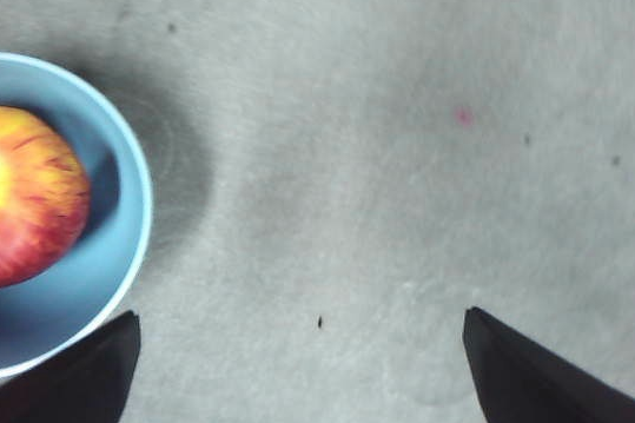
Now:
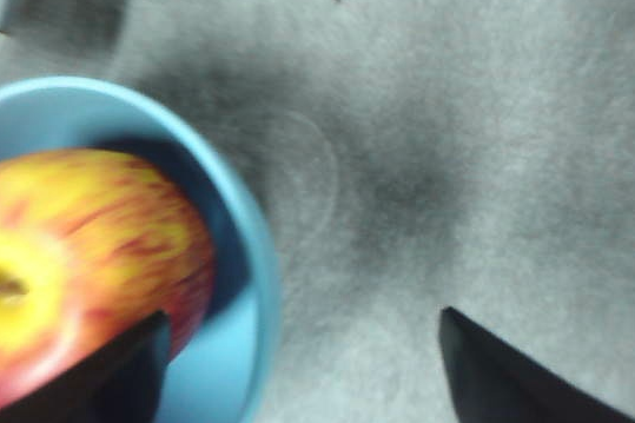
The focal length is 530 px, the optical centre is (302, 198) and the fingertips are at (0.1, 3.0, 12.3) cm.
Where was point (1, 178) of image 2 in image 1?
out of view
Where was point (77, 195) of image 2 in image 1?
[18, 125]
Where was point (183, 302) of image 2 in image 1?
[79, 208]
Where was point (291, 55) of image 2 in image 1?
[138, 62]
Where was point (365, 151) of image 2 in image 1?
[191, 127]
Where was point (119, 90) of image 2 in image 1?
[43, 63]
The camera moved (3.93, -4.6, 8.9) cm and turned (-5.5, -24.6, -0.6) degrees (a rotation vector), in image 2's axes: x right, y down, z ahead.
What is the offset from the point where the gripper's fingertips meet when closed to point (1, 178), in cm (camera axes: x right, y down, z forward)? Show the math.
Same point in image 1: out of view, so can't triangulate
Estimated depth ≈ 12.8 cm
Right of the camera = (x - centre x) * depth / focal length = (1 - 302) * 12.8 / 530 = -7.3 cm
Down from the camera = (y - centre y) * depth / focal length = (178 - 198) * 12.8 / 530 = -0.5 cm
From the fingertips = (right, down, depth) - fingertips = (-7.3, -0.5, 12.8) - (0.1, 3.0, 12.3) = (-7.4, -3.5, 0.5) cm
If I closed now, would that point be between the fingertips? no
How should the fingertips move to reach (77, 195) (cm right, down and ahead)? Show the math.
Same point in image 1: (18, 125)
Lens distortion: small
Without the rotation = (18, 125) rotated by (5.5, 24.6, 0.6) degrees = (268, 82)
Shift in x = 268 - 77 = 191 px
Pixels from centre = 268 - 302 = -34 px
Depth = (focal length * move right - pixels from centre * move ahead) / shift = (530 * 3.93 - (-34) * 8.9) / 191 = (2082.9 - (-302.6)) / 191 = 2385.5 / 191 = 12.5 cm
Right of the camera = (x - centre x) * depth / focal length = (77 - 302) * 12.5 / 530 = -5.3 cm
Down from the camera = (y - centre y) * depth / focal length = (195 - 198) * 12.5 / 530 = -0.1 cm
From the fingertips = (right, down, depth) - fingertips = (-5.3, -0.1, 12.5) - (0.1, 3.0, 12.3) = (-5.4, -3.1, 0.2) cm
If I closed now, would that point be between the fingertips? no
